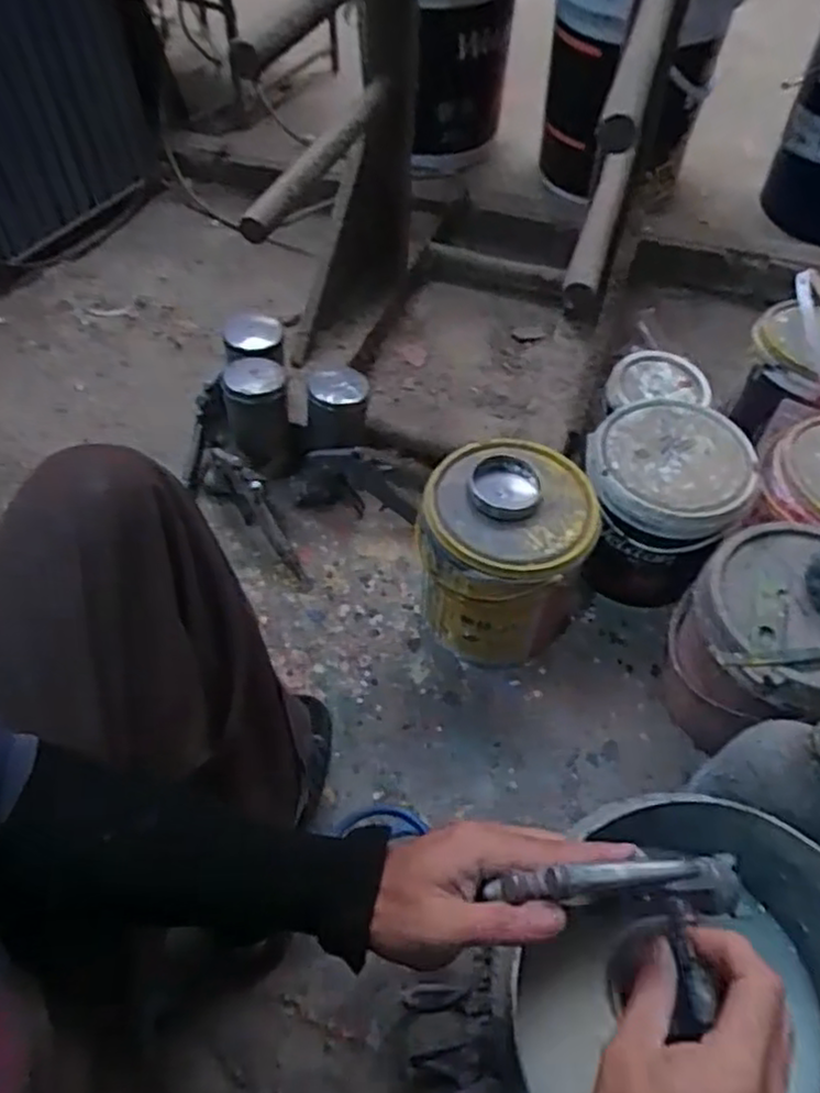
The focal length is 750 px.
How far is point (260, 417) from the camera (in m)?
0.960
